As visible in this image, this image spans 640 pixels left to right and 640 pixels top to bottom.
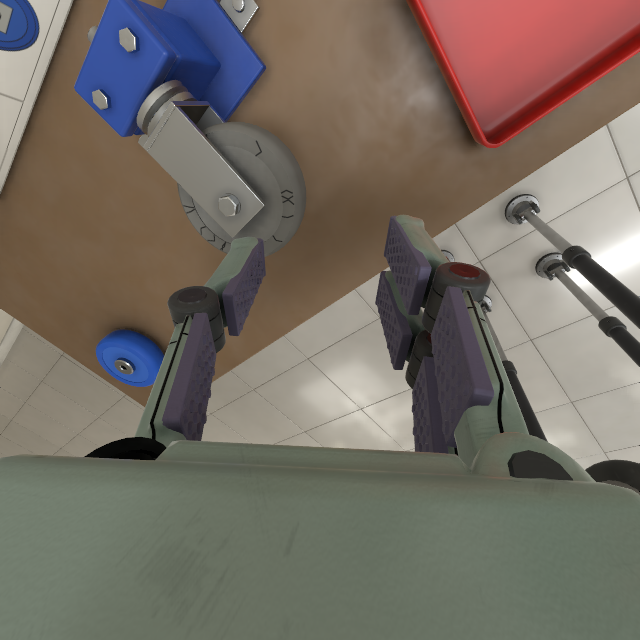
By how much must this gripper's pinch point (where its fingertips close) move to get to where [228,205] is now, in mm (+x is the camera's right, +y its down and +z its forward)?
(-67, -64, 91)

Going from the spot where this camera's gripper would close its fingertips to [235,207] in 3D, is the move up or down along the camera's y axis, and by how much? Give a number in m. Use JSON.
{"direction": "up", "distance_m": 0.063}

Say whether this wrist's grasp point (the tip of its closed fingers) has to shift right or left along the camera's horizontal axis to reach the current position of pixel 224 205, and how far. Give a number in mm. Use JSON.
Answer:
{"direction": "left", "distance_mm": 70}

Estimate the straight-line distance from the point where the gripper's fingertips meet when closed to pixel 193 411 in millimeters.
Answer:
77

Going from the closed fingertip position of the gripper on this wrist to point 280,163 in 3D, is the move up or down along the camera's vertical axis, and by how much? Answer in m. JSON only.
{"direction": "up", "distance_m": 0.091}

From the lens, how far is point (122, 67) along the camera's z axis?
0.651 ft

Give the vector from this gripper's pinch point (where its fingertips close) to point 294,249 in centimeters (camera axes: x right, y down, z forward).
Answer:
(-3.0, -6.2, 21.8)

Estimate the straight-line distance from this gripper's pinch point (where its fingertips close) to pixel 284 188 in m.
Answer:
0.125

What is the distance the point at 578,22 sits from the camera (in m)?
0.210

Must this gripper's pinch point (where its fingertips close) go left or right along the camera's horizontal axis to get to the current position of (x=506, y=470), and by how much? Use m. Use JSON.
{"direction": "right", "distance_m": 0.024}

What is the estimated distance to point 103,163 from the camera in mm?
330

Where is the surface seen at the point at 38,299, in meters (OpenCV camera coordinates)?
(-0.431, -0.031, 0.471)

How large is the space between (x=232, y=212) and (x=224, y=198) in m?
0.010

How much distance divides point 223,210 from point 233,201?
0.010 metres

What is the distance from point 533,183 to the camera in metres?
0.984

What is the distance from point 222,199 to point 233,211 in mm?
11

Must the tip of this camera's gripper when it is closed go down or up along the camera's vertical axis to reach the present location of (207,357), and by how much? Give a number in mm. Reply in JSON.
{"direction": "down", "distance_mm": 29}

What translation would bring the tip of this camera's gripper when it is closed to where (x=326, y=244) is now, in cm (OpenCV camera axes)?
(0.6, -6.5, 20.8)

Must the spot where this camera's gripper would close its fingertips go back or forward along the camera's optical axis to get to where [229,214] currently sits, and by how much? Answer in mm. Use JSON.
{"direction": "forward", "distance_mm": 95}

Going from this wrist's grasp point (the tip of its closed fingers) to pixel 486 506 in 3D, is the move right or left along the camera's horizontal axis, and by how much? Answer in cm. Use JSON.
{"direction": "right", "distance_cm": 1.8}
